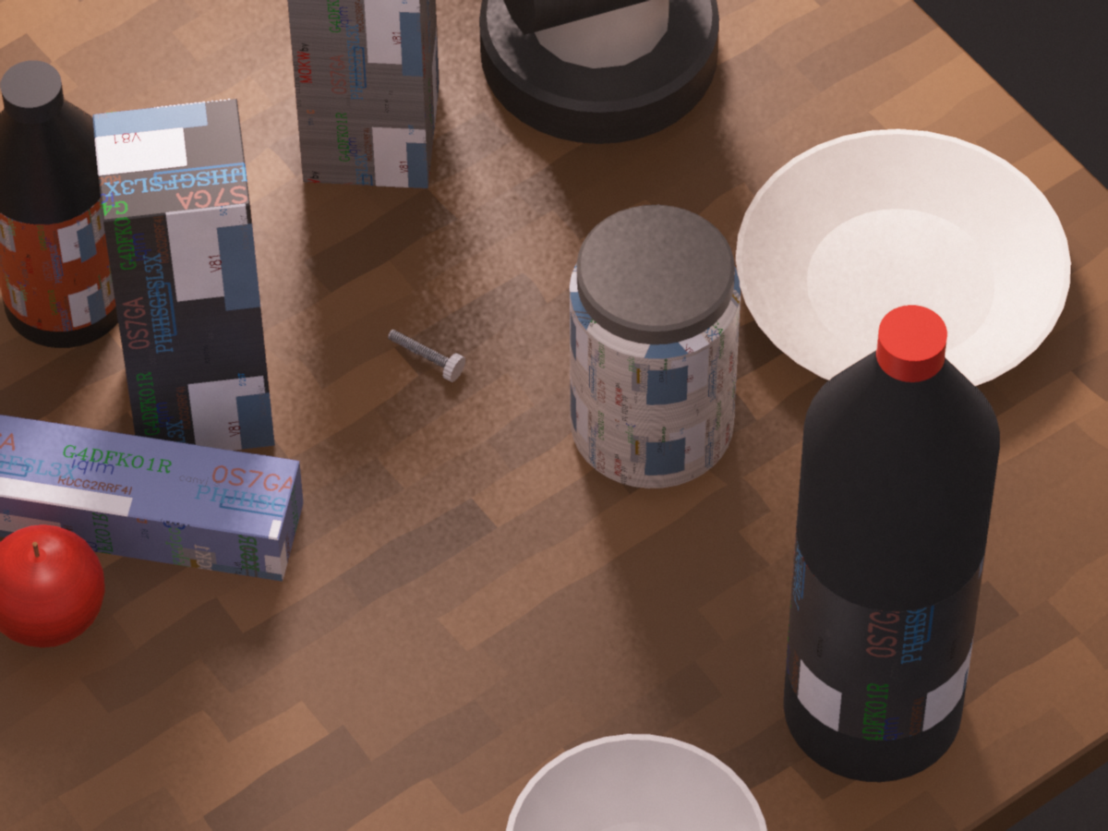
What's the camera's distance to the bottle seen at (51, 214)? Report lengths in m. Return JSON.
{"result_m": 2.15}
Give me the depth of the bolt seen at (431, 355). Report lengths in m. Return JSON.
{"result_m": 2.23}
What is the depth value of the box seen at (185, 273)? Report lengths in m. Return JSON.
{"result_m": 2.08}
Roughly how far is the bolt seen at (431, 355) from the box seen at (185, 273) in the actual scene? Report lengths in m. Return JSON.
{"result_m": 0.19}
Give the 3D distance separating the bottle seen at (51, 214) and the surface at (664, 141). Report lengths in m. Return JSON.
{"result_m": 0.36}
